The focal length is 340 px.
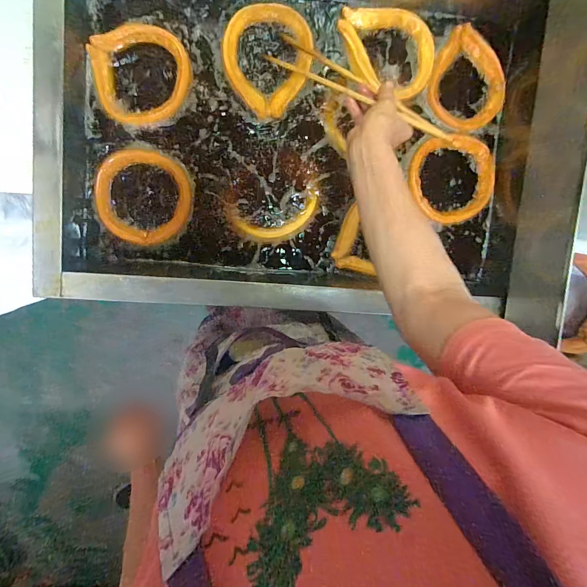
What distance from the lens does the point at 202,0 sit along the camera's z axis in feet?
1.683

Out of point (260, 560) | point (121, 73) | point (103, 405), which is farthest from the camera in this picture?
point (103, 405)

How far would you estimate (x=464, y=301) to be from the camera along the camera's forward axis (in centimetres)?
34.3

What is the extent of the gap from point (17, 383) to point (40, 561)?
0.694m

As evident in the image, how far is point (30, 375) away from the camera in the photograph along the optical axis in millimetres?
1247

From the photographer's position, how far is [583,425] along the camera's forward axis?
21.9 cm

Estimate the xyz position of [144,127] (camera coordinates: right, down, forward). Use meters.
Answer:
(-0.260, -0.289, 0.536)

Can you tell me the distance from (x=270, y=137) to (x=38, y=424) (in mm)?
1603

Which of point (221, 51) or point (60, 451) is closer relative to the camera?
point (221, 51)

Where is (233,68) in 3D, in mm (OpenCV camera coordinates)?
(-105, -393, 539)

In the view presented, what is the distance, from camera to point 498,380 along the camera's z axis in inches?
10.55

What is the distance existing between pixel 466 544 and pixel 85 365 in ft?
4.801

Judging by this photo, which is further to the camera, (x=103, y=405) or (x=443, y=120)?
(x=103, y=405)

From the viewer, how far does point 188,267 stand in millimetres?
603

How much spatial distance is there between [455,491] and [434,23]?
0.725 metres

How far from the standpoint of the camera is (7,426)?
1.418 m

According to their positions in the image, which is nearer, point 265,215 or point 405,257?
point 405,257

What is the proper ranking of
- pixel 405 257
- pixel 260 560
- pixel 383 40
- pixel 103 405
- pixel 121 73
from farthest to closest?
pixel 103 405, pixel 383 40, pixel 121 73, pixel 405 257, pixel 260 560

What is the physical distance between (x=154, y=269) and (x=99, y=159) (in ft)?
0.700

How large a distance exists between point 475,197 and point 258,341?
0.488 m

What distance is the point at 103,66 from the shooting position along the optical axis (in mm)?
496

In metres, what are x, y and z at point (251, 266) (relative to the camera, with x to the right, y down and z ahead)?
(-0.081, -0.054, 0.621)

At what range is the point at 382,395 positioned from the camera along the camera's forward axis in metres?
0.269
